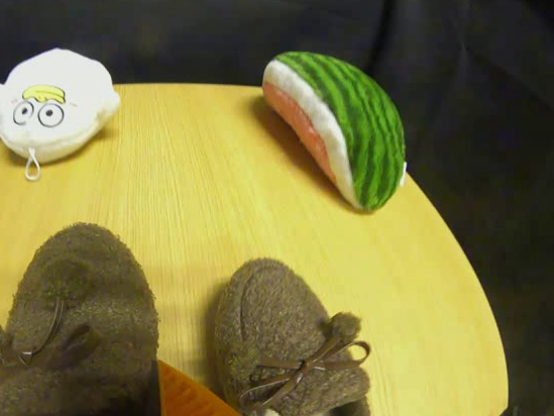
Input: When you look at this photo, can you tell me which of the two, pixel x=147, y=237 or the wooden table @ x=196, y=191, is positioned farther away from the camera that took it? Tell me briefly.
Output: Farther: the wooden table @ x=196, y=191
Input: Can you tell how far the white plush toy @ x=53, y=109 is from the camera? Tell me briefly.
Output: Roughly 28.5 centimeters.
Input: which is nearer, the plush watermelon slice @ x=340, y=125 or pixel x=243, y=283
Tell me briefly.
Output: Pixel x=243, y=283 is in front.
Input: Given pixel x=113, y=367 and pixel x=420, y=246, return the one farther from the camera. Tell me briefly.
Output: Pixel x=420, y=246.
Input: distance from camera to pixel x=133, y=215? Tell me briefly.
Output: Roughly 29.7 centimeters from the viewpoint.
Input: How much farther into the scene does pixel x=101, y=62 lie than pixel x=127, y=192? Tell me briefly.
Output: Pixel x=101, y=62 is 24.2 centimeters farther back.
